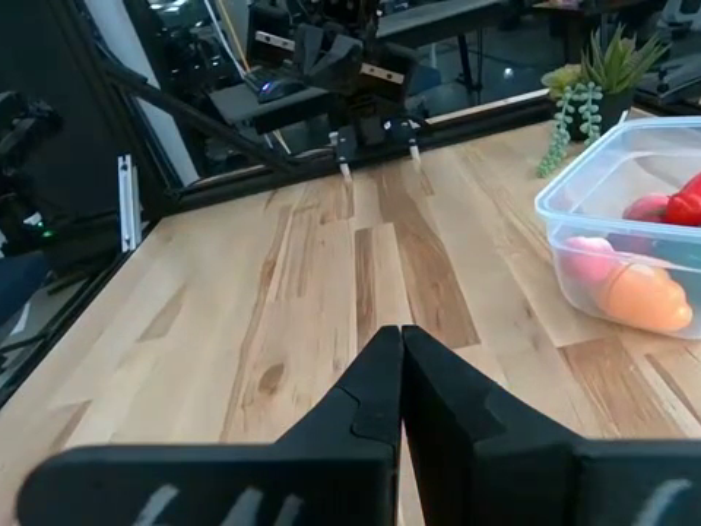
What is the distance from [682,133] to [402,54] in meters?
0.282

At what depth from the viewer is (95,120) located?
688 millimetres

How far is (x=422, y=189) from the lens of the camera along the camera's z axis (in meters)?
0.599

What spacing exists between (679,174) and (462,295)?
20.3cm

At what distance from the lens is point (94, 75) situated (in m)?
0.659

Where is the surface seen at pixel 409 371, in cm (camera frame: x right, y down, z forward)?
(1.1, 1.9, 8.5)

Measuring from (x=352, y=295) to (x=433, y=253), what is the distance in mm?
90

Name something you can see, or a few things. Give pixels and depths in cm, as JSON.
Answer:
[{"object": "produce", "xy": [672, 256], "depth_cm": 24.5}]

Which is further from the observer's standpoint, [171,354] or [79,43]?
[79,43]

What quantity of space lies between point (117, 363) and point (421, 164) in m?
0.460

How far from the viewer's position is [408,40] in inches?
46.29

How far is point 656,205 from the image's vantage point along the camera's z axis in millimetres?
328

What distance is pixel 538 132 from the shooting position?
0.672 m

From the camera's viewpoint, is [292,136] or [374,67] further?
[292,136]

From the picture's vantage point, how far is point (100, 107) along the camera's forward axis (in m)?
0.680

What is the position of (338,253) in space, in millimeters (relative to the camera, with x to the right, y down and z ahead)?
(-13, -10, 504)

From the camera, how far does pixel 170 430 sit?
33.3cm

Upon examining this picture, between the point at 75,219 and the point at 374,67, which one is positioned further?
the point at 75,219
